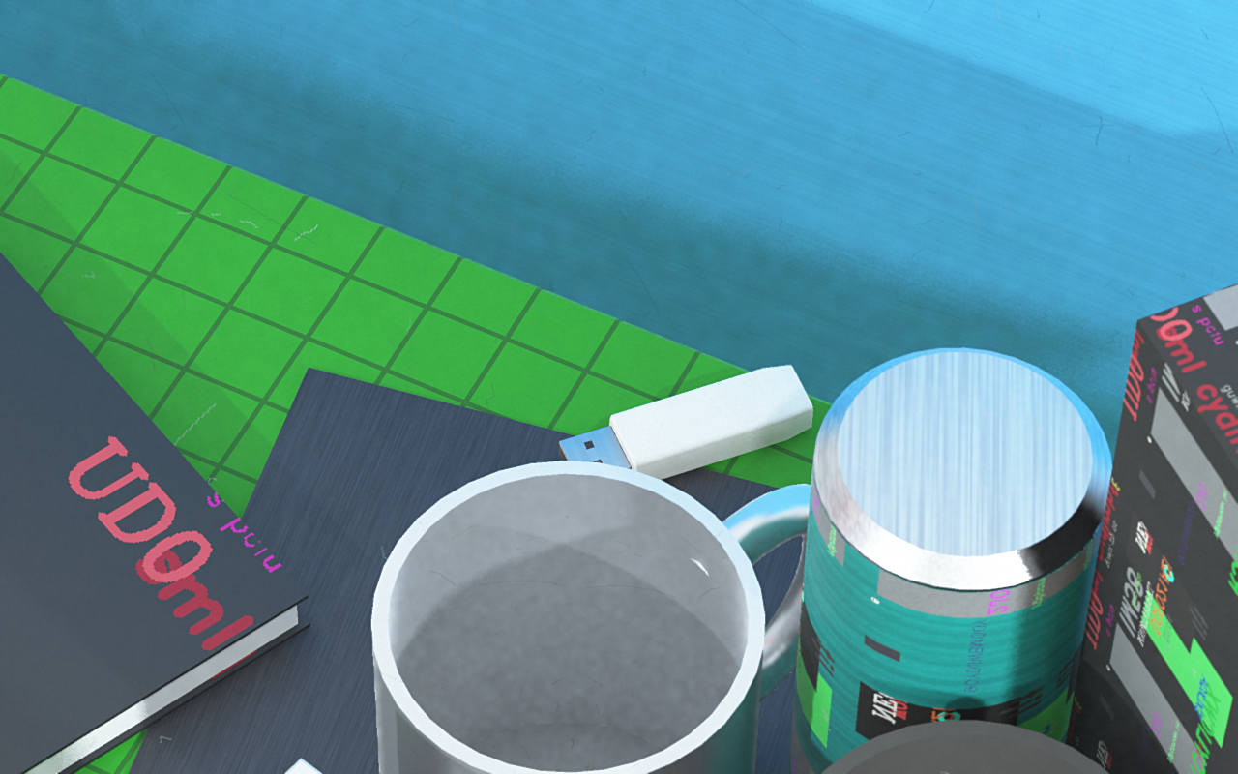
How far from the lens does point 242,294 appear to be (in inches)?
38.78

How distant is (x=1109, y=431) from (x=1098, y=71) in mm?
142

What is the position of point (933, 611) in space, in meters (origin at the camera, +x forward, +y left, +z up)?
(0.787, -0.055, -0.039)

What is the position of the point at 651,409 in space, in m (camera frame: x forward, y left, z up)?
(0.955, -0.007, -0.005)

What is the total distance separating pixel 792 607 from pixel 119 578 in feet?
0.461

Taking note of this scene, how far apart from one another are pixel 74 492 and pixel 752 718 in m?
0.179

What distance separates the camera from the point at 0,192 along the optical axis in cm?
100.2

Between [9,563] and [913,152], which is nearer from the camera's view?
[9,563]

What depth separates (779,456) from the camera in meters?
0.960

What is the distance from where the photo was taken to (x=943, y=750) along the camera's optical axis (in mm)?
796

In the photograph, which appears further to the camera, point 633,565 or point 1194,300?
point 633,565

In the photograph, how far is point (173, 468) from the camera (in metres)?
0.941

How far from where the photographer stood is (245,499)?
37.46 inches

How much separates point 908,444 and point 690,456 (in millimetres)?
161

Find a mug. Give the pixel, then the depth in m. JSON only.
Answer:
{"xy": [581, 627], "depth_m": 0.886}

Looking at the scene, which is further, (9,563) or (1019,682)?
(9,563)

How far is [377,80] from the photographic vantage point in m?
1.276

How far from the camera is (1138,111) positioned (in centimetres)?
113.6
